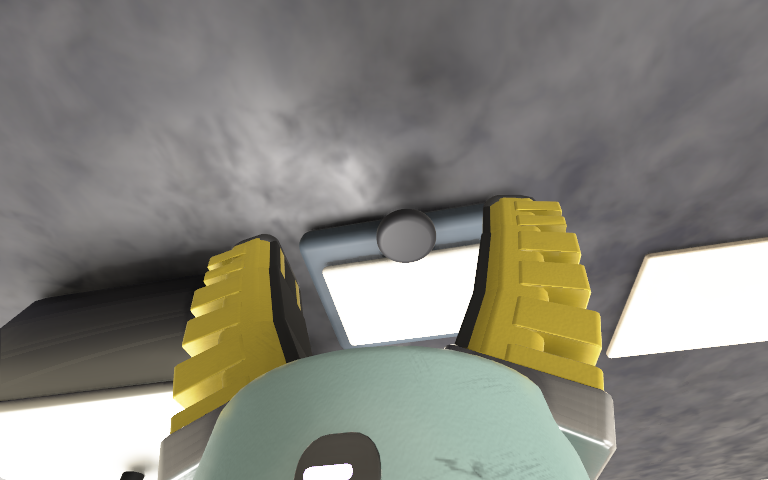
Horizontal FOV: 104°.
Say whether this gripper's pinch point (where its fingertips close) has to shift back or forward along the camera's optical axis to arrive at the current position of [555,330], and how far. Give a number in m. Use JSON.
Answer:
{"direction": "back", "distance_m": 0.057}

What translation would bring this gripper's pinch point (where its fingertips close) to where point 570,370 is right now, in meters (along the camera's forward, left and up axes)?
(-0.064, -0.034, -0.016)

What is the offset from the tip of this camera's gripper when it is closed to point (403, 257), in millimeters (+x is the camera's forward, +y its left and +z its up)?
(66, -12, -3)

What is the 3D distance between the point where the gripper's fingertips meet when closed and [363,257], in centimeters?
10.3

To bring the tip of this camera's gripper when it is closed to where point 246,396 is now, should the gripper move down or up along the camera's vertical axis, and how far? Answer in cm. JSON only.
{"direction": "down", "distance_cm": 1.7}

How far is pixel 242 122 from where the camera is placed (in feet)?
0.61

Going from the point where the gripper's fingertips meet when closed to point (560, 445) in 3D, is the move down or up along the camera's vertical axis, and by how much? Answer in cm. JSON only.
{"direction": "down", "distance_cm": 2.2}

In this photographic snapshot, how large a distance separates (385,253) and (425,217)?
0.03m

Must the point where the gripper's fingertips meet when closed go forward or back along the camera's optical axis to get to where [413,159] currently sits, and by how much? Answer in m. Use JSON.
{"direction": "forward", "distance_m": 0.082}

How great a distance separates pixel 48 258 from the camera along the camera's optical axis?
244mm

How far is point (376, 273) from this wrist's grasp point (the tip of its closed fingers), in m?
0.10

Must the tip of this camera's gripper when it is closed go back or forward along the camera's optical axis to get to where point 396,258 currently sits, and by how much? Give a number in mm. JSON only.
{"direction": "forward", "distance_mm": 67}

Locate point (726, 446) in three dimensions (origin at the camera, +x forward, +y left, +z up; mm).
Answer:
(474, -539, -325)

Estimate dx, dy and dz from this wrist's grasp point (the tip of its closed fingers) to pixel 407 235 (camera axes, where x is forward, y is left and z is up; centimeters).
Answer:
(5.7, -1.4, 1.0)

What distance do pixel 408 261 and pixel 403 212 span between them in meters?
0.03

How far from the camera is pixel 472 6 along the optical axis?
15.4cm

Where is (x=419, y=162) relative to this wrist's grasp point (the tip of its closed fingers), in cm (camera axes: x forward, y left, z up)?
(8.4, -2.4, 5.9)

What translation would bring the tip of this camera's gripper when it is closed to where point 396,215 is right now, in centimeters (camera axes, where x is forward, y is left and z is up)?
(5.2, -0.7, 2.1)

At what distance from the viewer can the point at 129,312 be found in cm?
22.5

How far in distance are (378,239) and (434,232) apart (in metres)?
0.03
